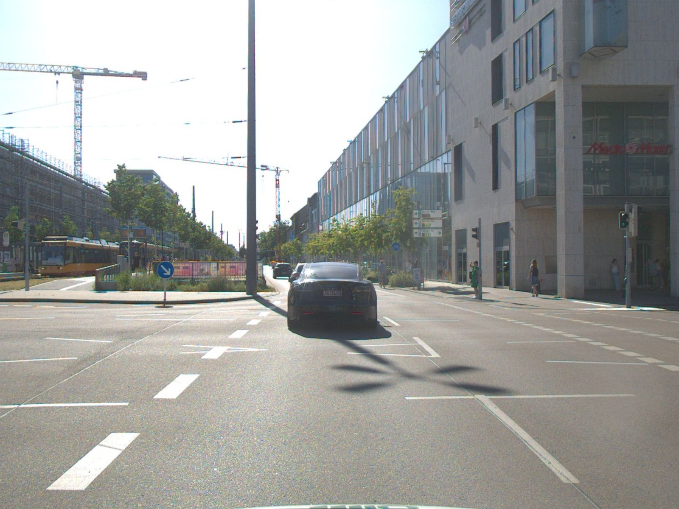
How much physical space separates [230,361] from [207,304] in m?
14.0

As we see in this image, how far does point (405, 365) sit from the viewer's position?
378 inches

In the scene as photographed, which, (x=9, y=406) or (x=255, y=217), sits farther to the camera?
(x=255, y=217)

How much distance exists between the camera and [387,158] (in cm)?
7180

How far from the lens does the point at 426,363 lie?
996cm

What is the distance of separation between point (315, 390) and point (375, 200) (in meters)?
50.3

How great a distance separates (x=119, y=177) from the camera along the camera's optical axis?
3569cm

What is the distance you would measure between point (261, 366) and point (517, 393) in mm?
3598

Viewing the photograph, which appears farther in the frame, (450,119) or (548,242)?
(450,119)

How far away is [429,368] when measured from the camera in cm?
945

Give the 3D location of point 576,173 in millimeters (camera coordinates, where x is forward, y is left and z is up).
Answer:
(30991, -10630, 3468)

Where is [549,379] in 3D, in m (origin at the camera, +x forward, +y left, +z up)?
(8.74, -2.66, -1.51)

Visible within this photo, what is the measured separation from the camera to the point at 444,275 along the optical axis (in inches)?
2003

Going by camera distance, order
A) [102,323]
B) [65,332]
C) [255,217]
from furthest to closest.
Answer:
[255,217], [102,323], [65,332]

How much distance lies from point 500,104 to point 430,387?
109ft

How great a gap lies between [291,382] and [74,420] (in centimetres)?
270

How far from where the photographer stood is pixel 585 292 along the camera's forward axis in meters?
31.0

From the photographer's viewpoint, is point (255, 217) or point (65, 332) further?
point (255, 217)

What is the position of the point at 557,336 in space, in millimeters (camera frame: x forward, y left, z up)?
(13699, -4335, -1549)

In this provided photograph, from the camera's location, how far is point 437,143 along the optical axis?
52609 millimetres

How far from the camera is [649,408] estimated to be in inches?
281

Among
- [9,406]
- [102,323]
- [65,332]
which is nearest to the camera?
[9,406]

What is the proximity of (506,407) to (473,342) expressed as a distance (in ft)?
17.3
